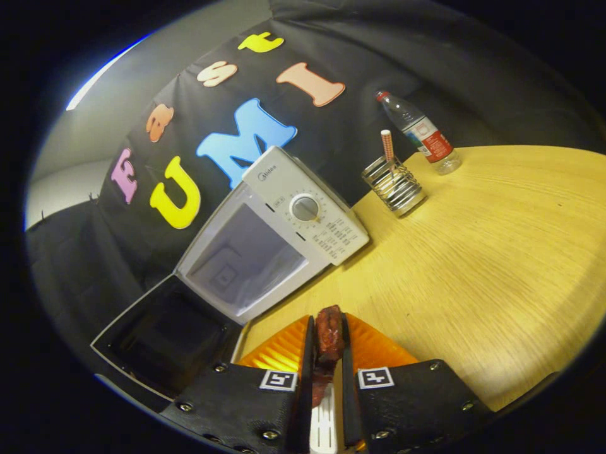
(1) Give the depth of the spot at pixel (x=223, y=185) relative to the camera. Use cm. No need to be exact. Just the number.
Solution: 78
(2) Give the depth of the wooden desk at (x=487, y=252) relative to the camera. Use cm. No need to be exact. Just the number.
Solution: 13
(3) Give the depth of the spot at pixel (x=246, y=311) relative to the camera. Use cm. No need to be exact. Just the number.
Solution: 43
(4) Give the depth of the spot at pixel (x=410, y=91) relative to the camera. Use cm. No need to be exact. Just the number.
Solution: 53
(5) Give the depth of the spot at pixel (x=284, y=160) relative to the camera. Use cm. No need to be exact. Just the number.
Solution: 29
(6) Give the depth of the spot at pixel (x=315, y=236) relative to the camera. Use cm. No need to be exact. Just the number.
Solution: 33
